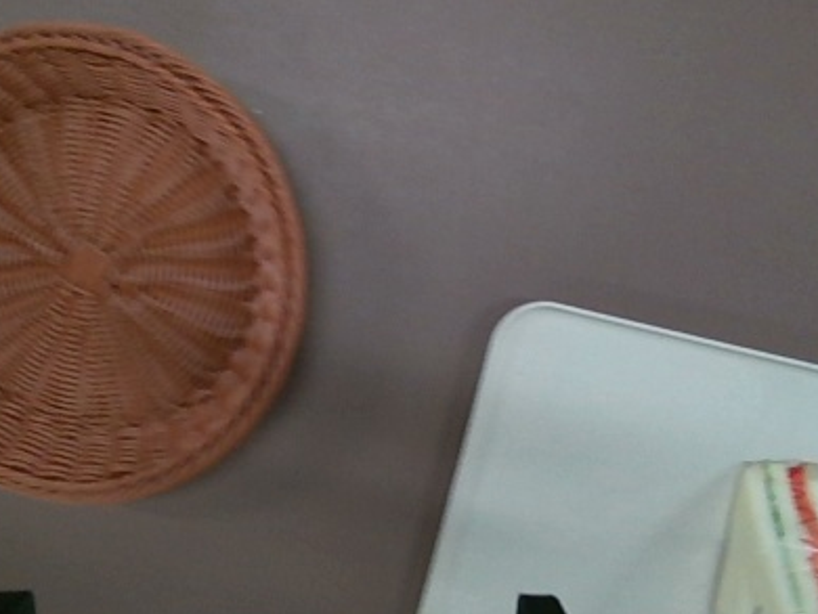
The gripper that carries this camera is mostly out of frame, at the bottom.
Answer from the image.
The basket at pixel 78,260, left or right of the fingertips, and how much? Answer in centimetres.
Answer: 16.1 centimetres left
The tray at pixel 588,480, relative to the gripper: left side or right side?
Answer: right
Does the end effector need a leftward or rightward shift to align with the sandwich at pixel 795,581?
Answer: right
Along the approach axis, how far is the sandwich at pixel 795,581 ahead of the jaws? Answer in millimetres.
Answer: 309 millimetres
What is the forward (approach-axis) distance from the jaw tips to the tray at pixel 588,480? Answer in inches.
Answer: 14.4 inches
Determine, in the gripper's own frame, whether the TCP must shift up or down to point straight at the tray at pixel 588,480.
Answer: down
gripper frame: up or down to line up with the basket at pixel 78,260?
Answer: up
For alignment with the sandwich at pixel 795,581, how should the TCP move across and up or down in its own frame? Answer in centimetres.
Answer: 29.0 centimetres right, 14.8 centimetres down
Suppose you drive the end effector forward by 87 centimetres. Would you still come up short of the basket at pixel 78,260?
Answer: no
